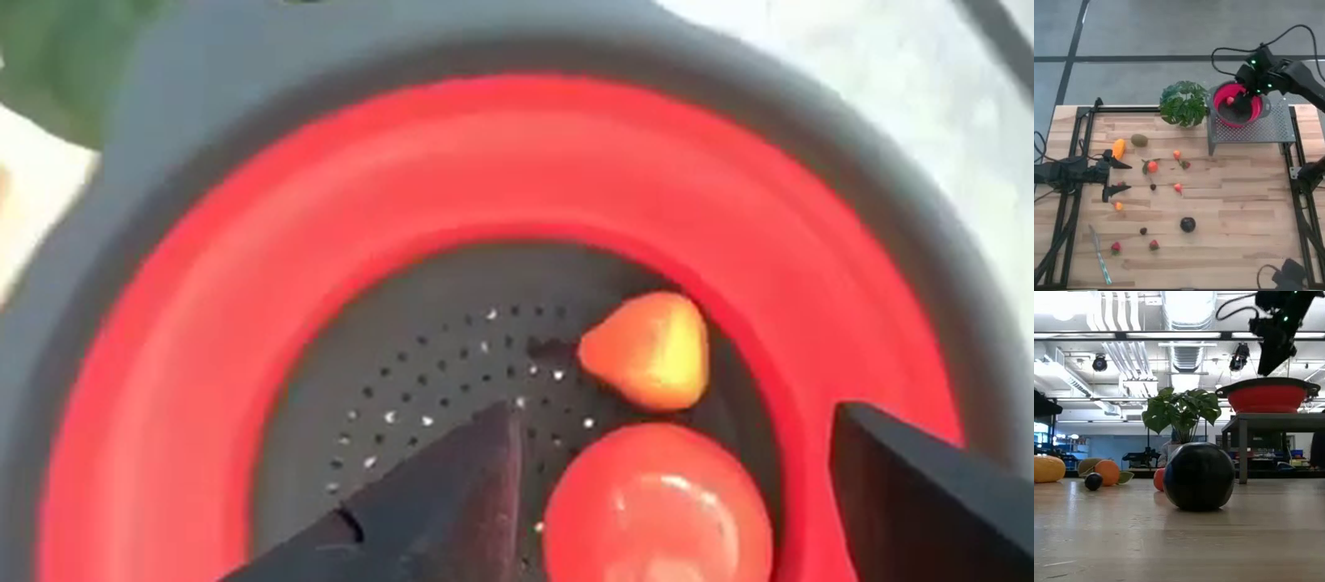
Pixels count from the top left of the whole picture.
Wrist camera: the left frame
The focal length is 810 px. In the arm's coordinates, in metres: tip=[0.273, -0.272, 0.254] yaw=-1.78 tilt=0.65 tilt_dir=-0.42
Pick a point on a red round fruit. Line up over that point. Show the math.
Red round fruit: pixel (659, 538)
Spot straight below the gripper: (608, 482)
Gap right in the picture ≈ 0.012 m
Gap up in the picture ≈ -0.012 m
Picture right, in the arm's axes = (cos(yaw), sin(yaw)) = (cos(-1.78), sin(-1.78)) = (-0.208, -0.978)
Picture up, in the arm's axes = (-sin(yaw), cos(yaw)) = (0.978, -0.208)
Move = gap right × picture right + gap up × picture up = 0.012 × (-0.208, -0.978) + (-0.012) × (0.978, -0.208) = (-0.014, -0.009) m
Target = tip + move = (0.273, -0.272) + (-0.014, -0.009) = (0.259, -0.281) m
Distance to move = √((-0.014)² + (-0.009)²) = 0.017 m
Lined up already (within 0.02 m)? 0.017 < 0.02, so yes
